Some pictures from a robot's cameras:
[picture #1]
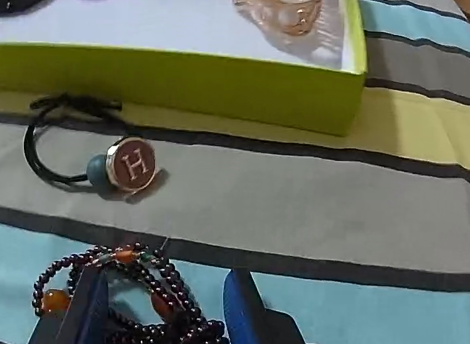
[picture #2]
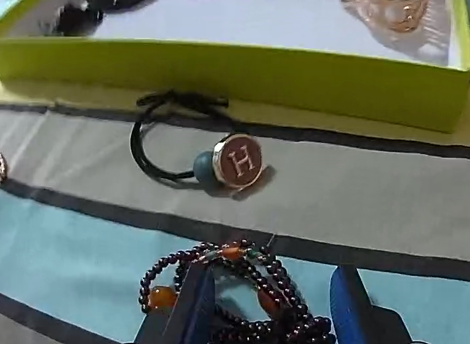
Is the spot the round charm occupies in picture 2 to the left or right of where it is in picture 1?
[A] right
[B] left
[A]
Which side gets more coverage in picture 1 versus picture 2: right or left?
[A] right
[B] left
[A]
